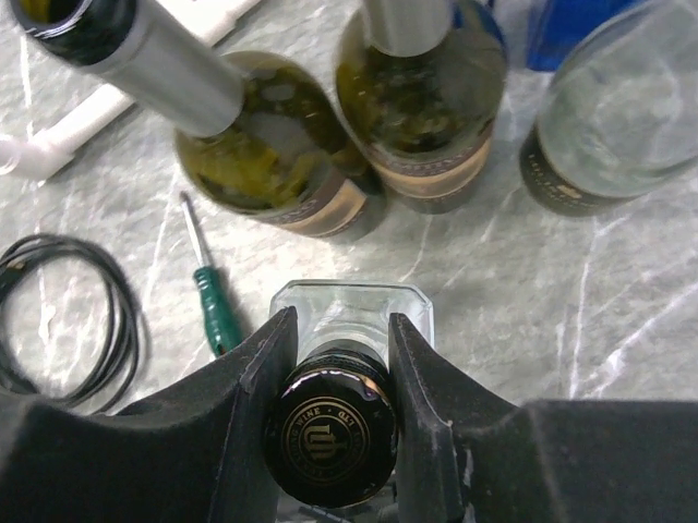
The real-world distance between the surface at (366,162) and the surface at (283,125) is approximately 3.5 in.
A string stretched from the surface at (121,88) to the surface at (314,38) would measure 12.1 in.
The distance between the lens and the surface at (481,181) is 14.5 in.
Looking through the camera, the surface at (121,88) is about 5.2 in away.
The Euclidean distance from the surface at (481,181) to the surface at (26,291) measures 17.0 in.
